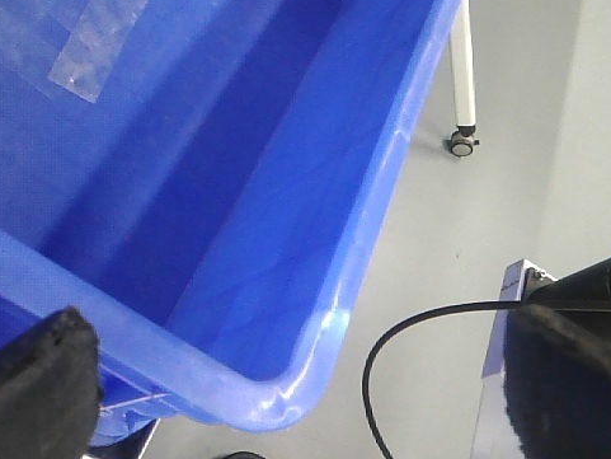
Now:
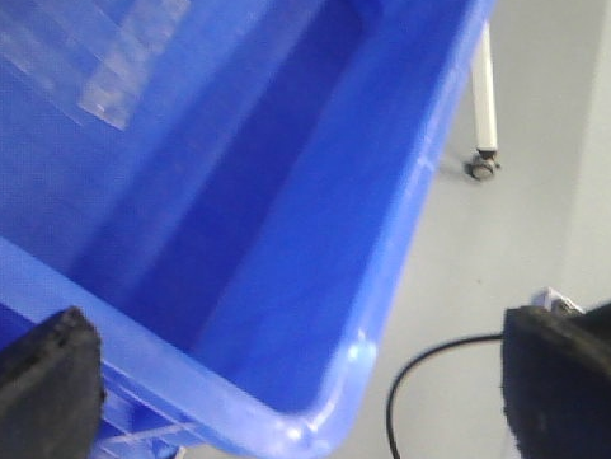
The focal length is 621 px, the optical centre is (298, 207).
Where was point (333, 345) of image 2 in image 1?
[306, 313]
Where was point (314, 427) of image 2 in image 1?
[286, 394]
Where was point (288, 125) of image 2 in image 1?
[265, 98]
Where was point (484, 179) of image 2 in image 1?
[463, 156]
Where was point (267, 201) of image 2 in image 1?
[243, 175]
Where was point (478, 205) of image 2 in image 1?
[457, 181]
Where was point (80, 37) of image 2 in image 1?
[49, 7]
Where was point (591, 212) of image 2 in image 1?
[568, 188]
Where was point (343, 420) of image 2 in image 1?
[316, 387]
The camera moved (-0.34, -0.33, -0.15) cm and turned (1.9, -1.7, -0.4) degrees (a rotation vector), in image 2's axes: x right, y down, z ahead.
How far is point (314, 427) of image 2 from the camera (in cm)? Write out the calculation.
Same point in image 1: (286, 394)
Lens distortion: small
Without the rotation = (286, 394) rotated by (-1.9, 1.7, 0.4) degrees = (303, 417)
Shift in x = 303 − 314 = -11 px
Pixels from centre = 303 − 298 = 5 px
Depth = (focal length × move right − pixels from centre × move ahead) / shift = (621 × (-0.34) − 5 × (-0.15)) / (-11) = (-211.14 − (-0.75)) / (-11) = -210.39 / (-11) = 19.1 cm
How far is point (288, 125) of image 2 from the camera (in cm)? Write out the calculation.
Same point in image 1: (265, 98)
Lens distortion: small
Without the rotation = (265, 98) rotated by (-1.9, 1.7, 0.4) degrees = (284, 119)
Shift in y = 119 − 125 = -6 px, too small to triangulate
Estimated depth ≈ 45.7 cm
